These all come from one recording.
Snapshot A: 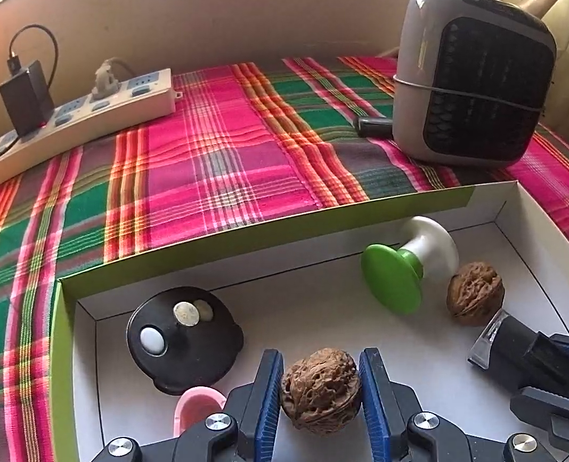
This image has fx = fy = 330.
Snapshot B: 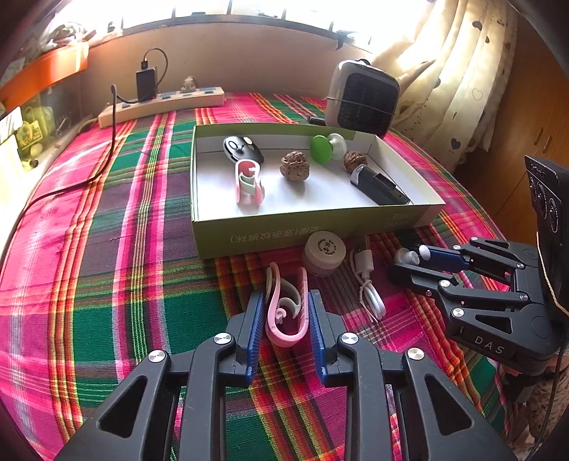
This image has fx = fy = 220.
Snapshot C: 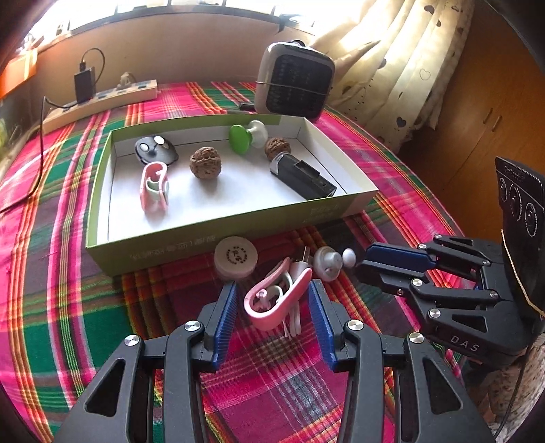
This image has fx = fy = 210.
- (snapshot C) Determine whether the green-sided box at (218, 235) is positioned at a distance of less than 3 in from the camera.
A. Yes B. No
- B
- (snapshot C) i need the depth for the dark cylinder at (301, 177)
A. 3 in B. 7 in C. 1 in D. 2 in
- B
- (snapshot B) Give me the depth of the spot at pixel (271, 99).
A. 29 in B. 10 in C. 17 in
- C
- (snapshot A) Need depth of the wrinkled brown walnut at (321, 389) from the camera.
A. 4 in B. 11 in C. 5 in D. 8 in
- A
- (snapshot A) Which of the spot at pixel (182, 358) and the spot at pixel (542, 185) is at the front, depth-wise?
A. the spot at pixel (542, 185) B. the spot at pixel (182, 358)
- B
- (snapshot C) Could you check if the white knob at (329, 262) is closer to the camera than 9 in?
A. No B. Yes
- B
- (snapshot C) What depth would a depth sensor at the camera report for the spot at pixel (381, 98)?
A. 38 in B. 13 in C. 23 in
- C
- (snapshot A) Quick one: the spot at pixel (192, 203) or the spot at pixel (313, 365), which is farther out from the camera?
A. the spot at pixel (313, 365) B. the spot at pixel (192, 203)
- B
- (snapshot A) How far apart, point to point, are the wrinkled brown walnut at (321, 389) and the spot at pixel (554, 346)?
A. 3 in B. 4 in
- B
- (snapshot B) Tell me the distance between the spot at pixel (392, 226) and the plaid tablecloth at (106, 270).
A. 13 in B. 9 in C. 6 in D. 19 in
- B
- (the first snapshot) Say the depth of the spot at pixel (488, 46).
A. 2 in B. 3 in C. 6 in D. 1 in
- C
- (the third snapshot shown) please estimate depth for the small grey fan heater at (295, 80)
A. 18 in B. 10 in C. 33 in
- B
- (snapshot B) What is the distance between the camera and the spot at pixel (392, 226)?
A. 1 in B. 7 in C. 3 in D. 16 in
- B
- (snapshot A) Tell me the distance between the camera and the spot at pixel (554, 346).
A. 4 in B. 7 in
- A
